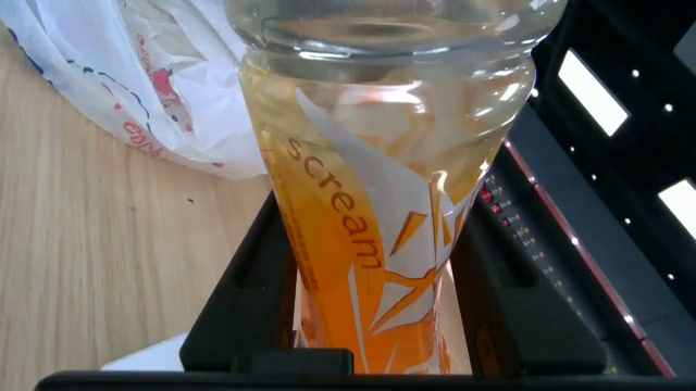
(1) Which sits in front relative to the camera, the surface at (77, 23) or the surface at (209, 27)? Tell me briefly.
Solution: It looks like the surface at (77, 23) is nearer.
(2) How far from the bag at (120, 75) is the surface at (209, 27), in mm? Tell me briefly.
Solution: Close to 243 millimetres.
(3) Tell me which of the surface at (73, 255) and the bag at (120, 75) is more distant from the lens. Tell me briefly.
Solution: The more distant is the bag at (120, 75).
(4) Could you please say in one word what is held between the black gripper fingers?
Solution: Bottle
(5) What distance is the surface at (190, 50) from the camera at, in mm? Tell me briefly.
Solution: The surface at (190, 50) sits about 414 millimetres away.
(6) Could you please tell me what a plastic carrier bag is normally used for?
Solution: It is normally used for carrying shopping or other items.
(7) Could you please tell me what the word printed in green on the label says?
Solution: The large word on the label is actually printed in a brownish orange, not green, and it says "scream".
